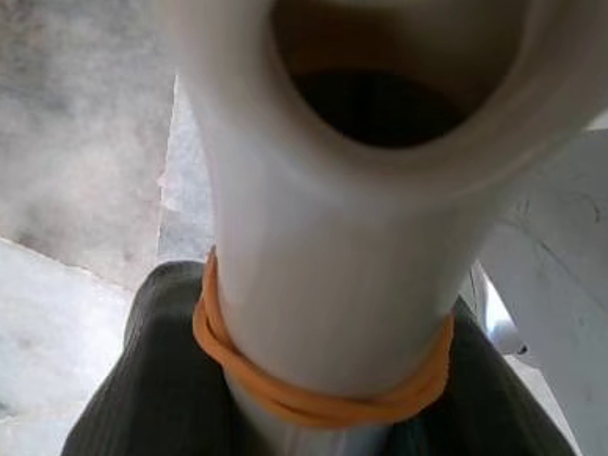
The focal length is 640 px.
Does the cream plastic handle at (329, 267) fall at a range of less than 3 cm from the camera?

No

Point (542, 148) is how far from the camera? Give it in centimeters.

6.4 cm

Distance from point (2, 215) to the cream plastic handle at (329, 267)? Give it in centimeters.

67.2 cm

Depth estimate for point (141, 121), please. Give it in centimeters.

63.7 cm

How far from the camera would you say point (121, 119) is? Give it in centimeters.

63.6 cm

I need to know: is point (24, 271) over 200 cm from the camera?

No

